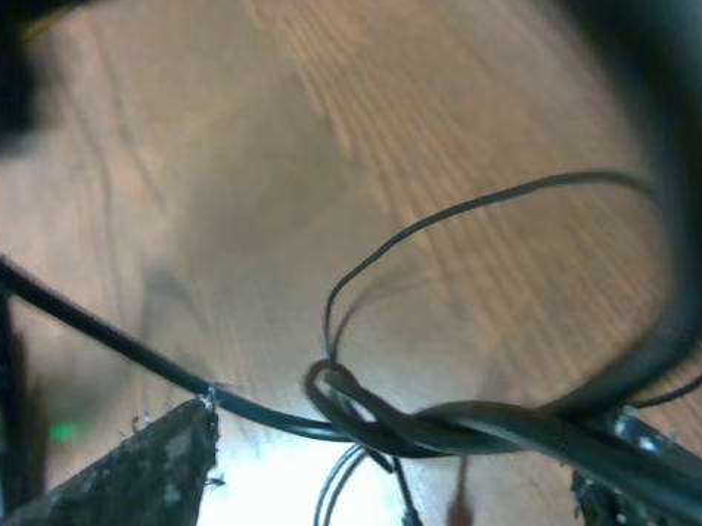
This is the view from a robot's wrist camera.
Given the spot at pixel x=105, y=263 and the spot at pixel x=297, y=265, return the one farther from the camera. Answer: The spot at pixel x=105, y=263.
Give me the depth of the spot at pixel x=511, y=81. Answer: About 0.398 metres.
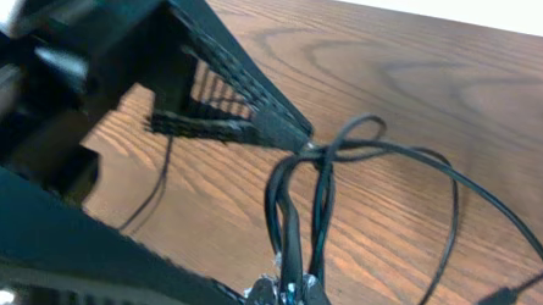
Given the spot at pixel x=483, y=155 and the spot at pixel x=93, y=304, return the one farther from the camera. Answer: The spot at pixel x=483, y=155.
Give me the depth of the spot at pixel x=339, y=255. Answer: About 0.396 metres.
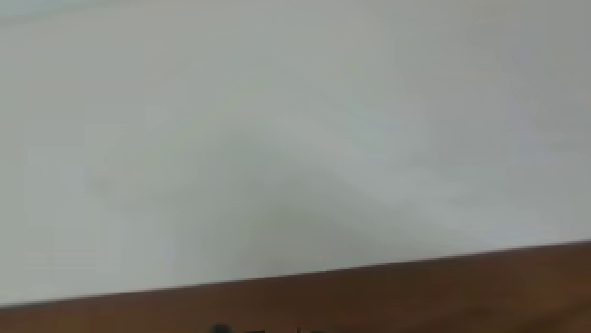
Given the spot at pixel x=450, y=15 and the spot at pixel x=27, y=326, return the one farther from the camera. Answer: The spot at pixel x=27, y=326.
Give me the depth of the spot at pixel x=556, y=6. Answer: About 0.456 metres.
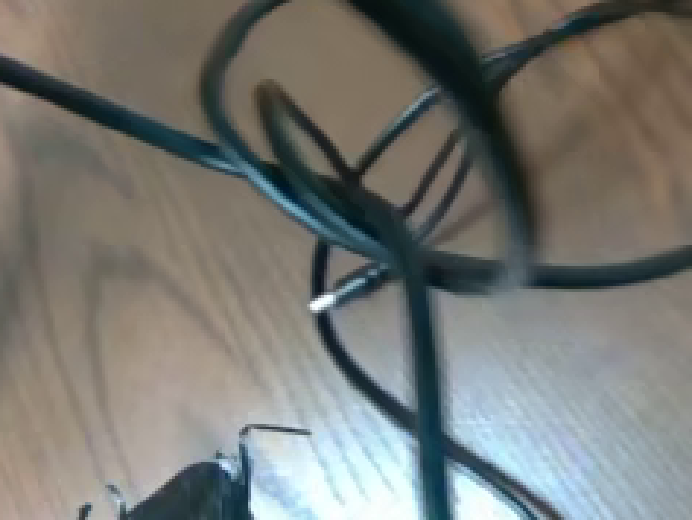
Given the spot at pixel x=366, y=410 and the spot at pixel x=94, y=246, return the one farther from the camera. Answer: The spot at pixel x=94, y=246.
Give me the depth of the spot at pixel x=235, y=235. Answer: About 0.451 metres.
